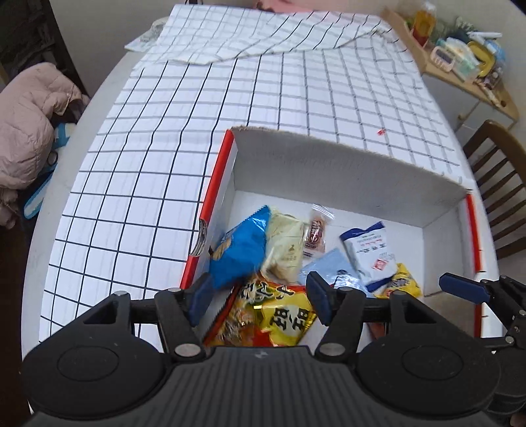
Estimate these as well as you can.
Query: If the gripper fingers can only open to 2 centimeters, is the cream packet at (x=284, y=246) too wide to fit between them?
Result: Yes.
Query: As the camera sees it, how much left or right, up or down, and forward or back does the dark blue cookie packet at (x=240, y=250) need to travel to get to the white cardboard box at (x=345, y=164)?
Result: Right 10.2 centimeters, then up 8.2 centimeters, then forward 1.3 centimeters.
Query: Which vertical direction in the image is the cream packet at (x=284, y=246) from the white cardboard box at (x=345, y=164)? Answer up or down.
Result: Down.
